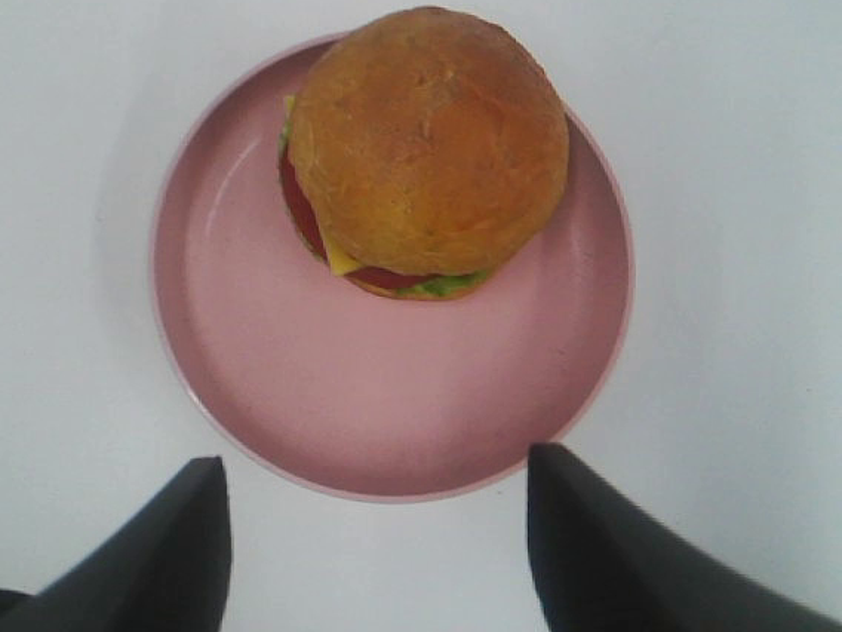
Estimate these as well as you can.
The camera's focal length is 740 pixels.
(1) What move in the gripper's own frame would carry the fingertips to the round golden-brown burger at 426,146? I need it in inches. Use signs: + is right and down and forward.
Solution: [+0.9, -1.3, +6.0]
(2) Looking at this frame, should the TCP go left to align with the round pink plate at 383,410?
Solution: No.
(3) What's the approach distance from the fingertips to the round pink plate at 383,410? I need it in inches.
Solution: 7.6
